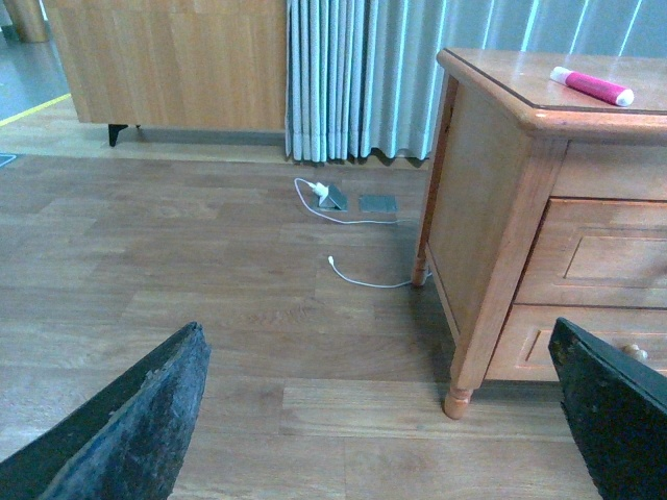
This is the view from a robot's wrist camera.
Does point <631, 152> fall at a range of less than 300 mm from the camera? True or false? False.
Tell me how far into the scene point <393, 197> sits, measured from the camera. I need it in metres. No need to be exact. 1.42 m.
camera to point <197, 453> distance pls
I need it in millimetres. 634 mm.
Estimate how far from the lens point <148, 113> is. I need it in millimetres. 1633 mm.
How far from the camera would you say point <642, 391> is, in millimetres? 74 mm.
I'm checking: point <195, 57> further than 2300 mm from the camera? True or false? False.
